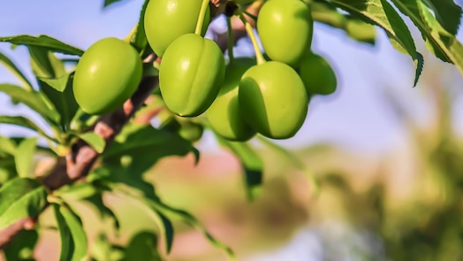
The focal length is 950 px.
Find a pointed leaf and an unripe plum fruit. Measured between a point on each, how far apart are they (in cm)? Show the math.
Pointed leaf: pixel (369, 13), depth ~ 36.8 cm
Unripe plum fruit: pixel (191, 74), depth ~ 34.2 cm
Difference in the image plane ~ 7.3 cm
Depth difference = 36.8 - 34.2 = 2.6 cm
Distance = sqrt(difference in the image plane**2 + depth difference**2) = sqrt(7.3**2 + 2.6**2) = 7.7 cm
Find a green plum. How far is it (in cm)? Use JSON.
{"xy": [230, 104], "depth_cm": 38.7}
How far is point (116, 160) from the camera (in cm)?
50.2
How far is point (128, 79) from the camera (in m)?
0.373
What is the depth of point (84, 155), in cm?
45.5
